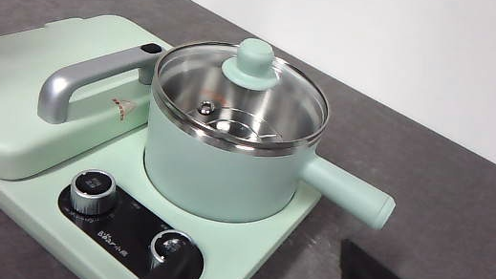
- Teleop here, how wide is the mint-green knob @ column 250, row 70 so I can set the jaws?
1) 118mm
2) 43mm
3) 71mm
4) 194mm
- 2
